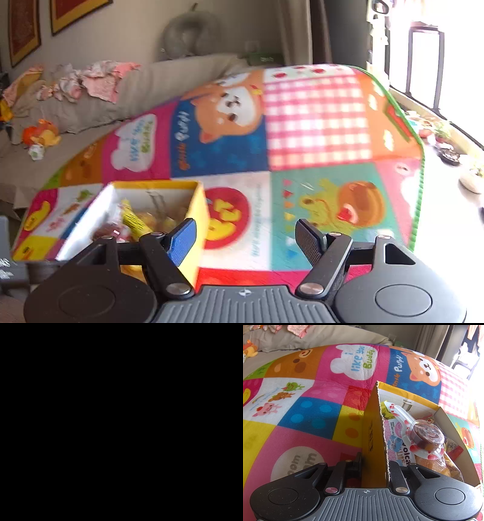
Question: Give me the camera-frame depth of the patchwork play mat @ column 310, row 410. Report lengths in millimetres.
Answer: Roughly 207 mm

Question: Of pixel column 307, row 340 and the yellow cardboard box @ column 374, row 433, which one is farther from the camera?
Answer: Pixel column 307, row 340

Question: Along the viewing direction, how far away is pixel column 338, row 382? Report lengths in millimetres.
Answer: Roughly 312 mm

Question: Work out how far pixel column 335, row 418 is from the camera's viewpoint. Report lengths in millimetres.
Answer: Roughly 212 mm

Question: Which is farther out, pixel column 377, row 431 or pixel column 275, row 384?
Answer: Pixel column 275, row 384

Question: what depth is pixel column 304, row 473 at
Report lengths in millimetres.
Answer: Roughly 72 mm

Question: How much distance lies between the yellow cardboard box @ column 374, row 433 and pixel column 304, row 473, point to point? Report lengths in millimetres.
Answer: Roughly 76 mm

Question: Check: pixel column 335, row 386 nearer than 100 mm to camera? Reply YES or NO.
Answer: NO

